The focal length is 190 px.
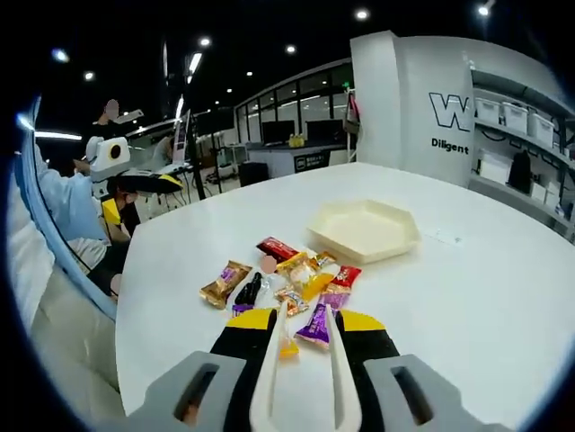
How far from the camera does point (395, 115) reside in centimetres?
190.4

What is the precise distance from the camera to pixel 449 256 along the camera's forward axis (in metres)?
0.26

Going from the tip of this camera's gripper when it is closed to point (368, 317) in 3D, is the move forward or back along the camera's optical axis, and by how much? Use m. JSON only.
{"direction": "back", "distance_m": 0.038}

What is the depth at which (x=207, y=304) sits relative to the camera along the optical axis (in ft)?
0.74

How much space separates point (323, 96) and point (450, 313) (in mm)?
4293

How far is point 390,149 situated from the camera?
215.7 cm

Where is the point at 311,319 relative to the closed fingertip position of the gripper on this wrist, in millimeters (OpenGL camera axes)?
(4, -47, -63)

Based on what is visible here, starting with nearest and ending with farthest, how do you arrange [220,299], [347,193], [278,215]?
[220,299] < [278,215] < [347,193]

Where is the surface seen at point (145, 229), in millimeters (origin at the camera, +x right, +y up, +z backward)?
(-483, -12, -464)

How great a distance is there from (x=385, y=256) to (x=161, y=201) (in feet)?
13.07

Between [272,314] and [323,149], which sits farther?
[323,149]

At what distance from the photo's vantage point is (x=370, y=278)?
0.830ft

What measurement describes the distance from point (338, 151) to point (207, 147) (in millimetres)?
3095

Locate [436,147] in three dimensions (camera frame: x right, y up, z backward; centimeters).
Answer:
(179.3, 101.3, -182.9)

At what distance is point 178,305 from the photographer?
21.9 centimetres

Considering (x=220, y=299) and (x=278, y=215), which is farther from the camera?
(x=278, y=215)

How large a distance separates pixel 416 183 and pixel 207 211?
2.648ft

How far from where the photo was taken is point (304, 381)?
0.14 m

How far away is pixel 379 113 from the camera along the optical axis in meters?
2.05

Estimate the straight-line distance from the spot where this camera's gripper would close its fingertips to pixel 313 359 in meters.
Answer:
0.08

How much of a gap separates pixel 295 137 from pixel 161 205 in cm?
273.1

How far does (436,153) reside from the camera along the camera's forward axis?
1.86 m

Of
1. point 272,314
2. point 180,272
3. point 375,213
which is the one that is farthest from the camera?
point 375,213

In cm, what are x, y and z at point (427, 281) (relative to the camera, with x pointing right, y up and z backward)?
(19.3, -8.3, -22.7)

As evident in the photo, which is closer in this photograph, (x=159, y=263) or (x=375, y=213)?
(x=159, y=263)

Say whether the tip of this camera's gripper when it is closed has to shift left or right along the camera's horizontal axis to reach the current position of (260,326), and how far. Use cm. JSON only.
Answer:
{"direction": "left", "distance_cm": 2.9}

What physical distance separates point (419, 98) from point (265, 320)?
2894mm
